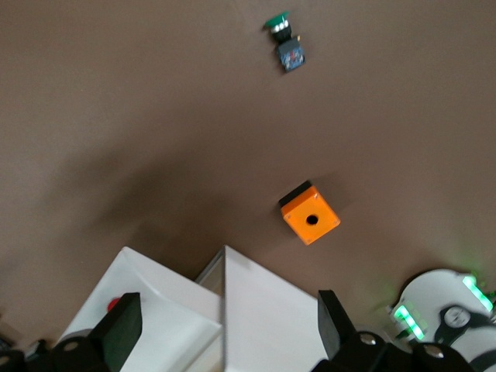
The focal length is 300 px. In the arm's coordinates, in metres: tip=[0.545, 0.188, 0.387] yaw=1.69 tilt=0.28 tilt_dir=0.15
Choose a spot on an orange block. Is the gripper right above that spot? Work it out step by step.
Orange block: at (305, 211)
Going straight down, the gripper lands at: (238, 135)
Error right in the picture: about 0.113 m
Error up in the picture: about -0.122 m
Picture right, in the arm's axes = (cos(yaw), sin(yaw)) = (cos(1.69), sin(1.69)) = (-0.119, 0.993)
Picture up, in the arm's axes = (-sin(yaw), cos(yaw)) = (-0.993, -0.119)
Move = error right * picture right + error up * picture up = 0.113 * (-0.119, 0.993) + (-0.122) * (-0.993, -0.119) = (0.108, 0.127) m
Goal = tip + move = (0.545, 0.188) + (0.108, 0.127) = (0.653, 0.315) m
Distance to move = sqrt(0.108^2 + 0.127^2) = 0.167 m
Lined up (within 0.02 m)? 0.167 >= 0.02, so no
